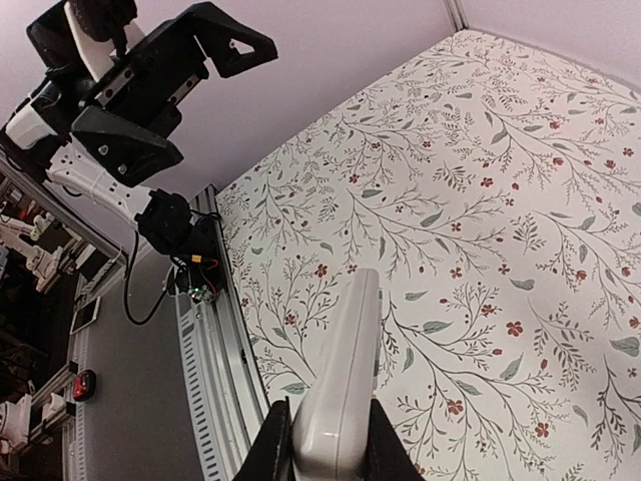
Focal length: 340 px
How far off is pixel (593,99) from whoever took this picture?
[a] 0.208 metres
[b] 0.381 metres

[b]

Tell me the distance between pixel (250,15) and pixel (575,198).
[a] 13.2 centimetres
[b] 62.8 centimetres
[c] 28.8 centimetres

[b]

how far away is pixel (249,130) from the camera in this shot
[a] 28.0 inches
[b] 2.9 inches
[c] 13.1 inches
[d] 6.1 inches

[a]

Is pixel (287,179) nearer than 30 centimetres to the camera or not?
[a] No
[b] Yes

[a]

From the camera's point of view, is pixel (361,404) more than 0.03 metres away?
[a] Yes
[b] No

[a]

